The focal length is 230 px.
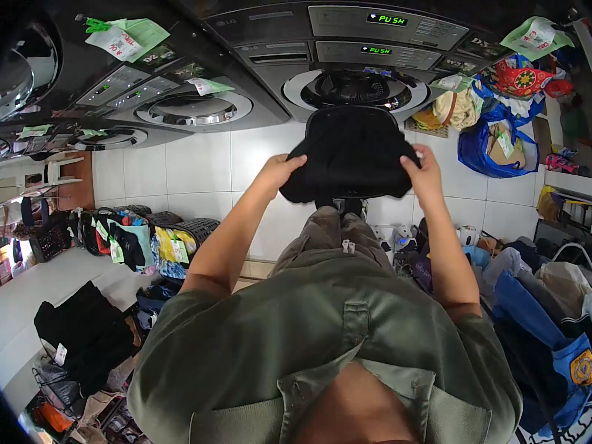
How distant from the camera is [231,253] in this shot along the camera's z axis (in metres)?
0.360

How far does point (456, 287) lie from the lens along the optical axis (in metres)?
0.294

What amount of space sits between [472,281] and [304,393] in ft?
1.077

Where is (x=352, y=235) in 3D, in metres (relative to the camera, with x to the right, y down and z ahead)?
(0.257, 0.062, 1.016)

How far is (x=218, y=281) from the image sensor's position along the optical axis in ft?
1.165

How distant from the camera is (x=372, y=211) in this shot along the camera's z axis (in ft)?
4.341

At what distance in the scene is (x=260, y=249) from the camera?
1.504 m

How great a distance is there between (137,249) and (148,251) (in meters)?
0.081

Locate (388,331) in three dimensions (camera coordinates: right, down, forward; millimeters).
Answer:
(93, 113, 201)

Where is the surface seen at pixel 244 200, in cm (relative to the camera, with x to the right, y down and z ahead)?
(-8.8, -3.7, 37.8)

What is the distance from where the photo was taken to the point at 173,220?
1417 millimetres

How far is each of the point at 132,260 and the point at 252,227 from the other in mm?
1176

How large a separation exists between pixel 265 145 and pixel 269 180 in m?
0.983

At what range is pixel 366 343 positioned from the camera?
0.196 metres

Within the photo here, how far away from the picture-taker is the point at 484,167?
0.931 m

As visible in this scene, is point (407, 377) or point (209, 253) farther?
point (209, 253)

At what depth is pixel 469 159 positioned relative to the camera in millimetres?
1044

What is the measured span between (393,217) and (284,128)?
0.846 m

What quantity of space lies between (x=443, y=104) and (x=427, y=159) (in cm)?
68.0
